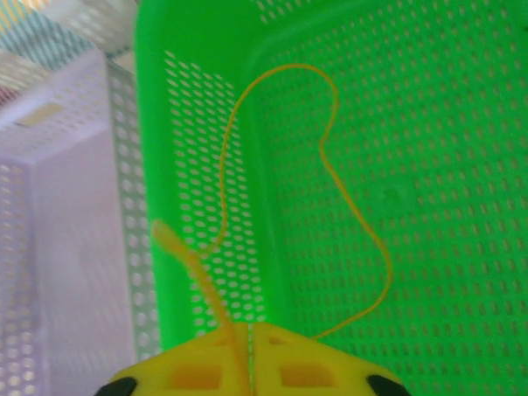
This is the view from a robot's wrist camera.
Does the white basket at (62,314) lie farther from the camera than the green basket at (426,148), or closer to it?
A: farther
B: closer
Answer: A
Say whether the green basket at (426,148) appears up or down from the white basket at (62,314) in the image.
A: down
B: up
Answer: B
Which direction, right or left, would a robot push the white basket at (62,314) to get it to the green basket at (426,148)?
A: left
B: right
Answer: B
